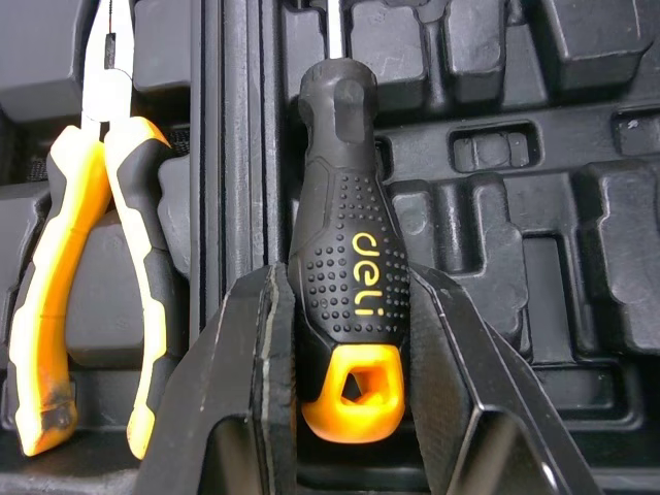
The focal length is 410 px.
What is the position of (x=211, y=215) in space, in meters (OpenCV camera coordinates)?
(-0.032, -0.008, 0.109)

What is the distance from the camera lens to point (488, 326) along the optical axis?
0.226ft

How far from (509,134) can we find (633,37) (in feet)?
0.122

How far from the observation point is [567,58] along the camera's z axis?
0.109 m

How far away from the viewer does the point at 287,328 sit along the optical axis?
0.226ft

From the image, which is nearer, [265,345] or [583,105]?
[265,345]

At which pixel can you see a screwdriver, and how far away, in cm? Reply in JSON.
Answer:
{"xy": [352, 269], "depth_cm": 8.1}

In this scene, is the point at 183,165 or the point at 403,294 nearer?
the point at 403,294

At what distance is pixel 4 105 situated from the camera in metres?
0.146

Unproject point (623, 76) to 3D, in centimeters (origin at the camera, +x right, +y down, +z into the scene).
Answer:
(8.0, -4.6, 10.9)

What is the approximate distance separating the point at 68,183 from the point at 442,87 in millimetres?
115

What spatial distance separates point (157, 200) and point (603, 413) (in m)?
0.134

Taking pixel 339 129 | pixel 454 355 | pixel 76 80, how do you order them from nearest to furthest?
pixel 454 355
pixel 339 129
pixel 76 80

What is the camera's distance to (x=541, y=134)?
0.115 meters

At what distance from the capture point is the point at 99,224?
0.124 m

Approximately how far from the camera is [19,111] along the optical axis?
5.74 inches

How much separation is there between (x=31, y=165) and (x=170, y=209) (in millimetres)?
77

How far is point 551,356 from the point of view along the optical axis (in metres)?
0.105
